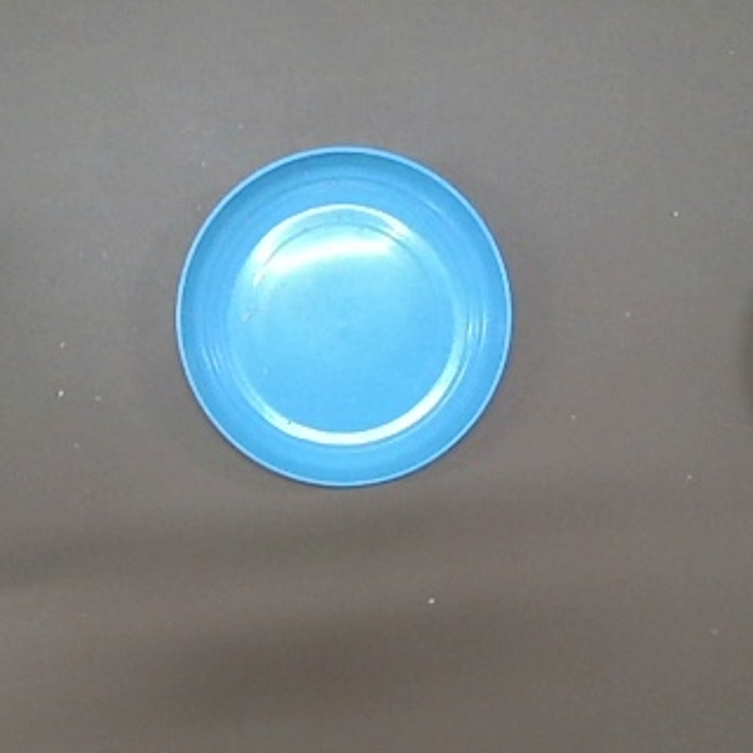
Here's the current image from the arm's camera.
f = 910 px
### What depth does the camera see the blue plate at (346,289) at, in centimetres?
Approximately 55.3 centimetres.

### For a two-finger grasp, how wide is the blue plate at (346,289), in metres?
Approximately 0.198 metres.

